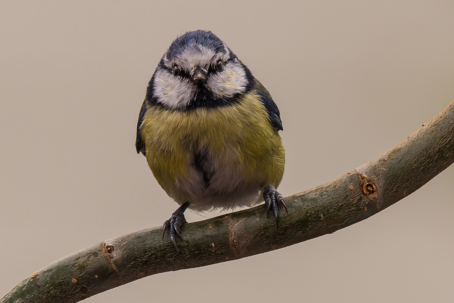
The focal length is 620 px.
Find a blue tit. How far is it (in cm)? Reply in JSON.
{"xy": [210, 132], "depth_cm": 23.9}
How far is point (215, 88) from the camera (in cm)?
24.2
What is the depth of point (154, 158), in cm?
25.0
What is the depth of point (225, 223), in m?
0.232
